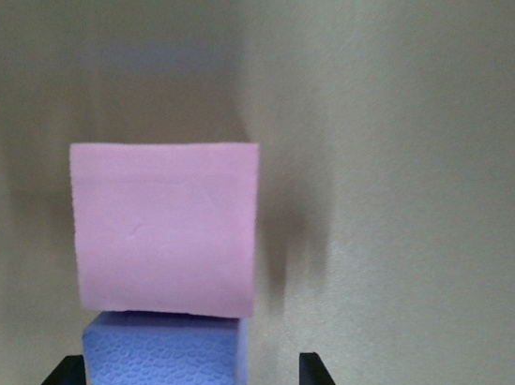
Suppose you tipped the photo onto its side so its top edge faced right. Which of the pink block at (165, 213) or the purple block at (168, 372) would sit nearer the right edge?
The pink block.
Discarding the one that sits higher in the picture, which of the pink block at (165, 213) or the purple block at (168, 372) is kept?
The purple block.
